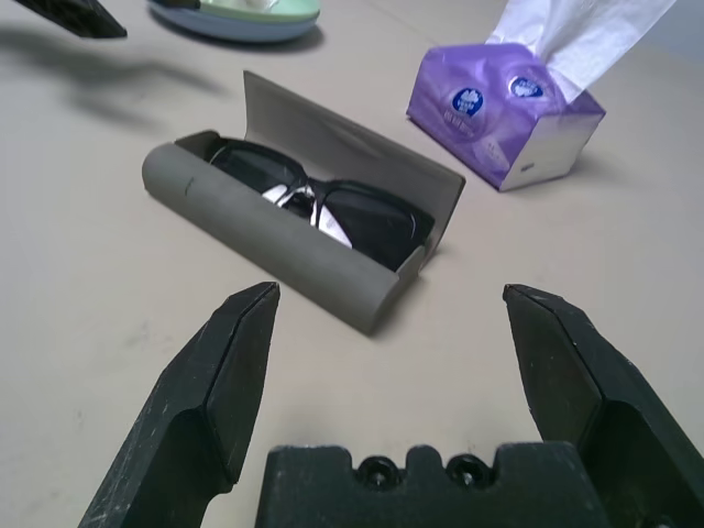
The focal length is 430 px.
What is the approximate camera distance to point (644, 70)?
0.742m

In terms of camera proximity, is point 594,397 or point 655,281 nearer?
point 594,397

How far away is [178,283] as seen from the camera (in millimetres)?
201

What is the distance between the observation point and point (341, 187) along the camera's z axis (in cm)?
24.6

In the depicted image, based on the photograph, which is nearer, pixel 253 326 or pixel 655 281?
pixel 253 326

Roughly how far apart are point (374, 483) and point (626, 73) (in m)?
0.852

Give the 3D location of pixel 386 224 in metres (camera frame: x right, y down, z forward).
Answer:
(0.022, -0.021, 0.237)

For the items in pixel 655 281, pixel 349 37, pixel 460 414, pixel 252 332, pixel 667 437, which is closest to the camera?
pixel 667 437

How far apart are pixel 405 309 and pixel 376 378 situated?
0.046 metres

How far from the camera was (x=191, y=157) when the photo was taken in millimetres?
235

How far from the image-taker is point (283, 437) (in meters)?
0.160

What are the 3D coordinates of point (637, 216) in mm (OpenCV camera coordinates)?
(236, -39, 349)

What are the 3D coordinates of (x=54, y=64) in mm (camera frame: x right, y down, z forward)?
(-221, -151, 324)

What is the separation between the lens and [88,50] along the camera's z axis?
35.3cm

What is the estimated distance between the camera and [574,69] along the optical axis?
0.314m

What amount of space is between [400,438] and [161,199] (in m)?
0.175

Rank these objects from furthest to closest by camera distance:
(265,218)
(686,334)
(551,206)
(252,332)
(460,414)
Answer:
1. (551,206)
2. (686,334)
3. (265,218)
4. (460,414)
5. (252,332)

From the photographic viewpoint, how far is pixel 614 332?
24.1 cm

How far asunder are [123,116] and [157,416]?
280 millimetres

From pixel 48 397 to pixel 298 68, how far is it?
363mm

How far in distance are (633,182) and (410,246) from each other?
0.946 feet

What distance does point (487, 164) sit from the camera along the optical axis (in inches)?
12.86

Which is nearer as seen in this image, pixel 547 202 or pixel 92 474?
pixel 92 474
